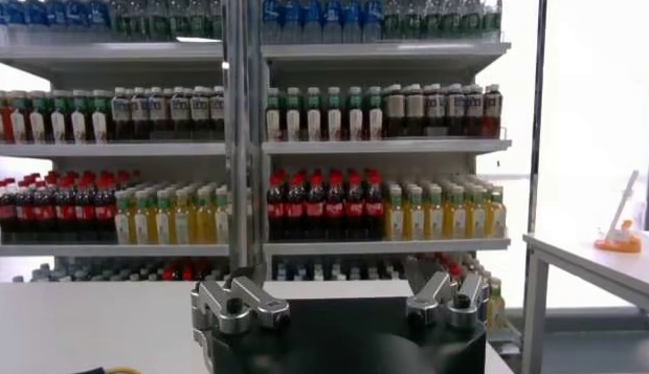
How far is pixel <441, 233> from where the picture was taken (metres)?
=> 1.228
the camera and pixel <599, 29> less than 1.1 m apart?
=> no
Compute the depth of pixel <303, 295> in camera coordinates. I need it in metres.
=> 0.643
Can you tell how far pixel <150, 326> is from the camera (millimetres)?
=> 536
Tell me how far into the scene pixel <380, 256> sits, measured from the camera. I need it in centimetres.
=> 144.4
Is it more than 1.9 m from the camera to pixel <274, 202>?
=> no
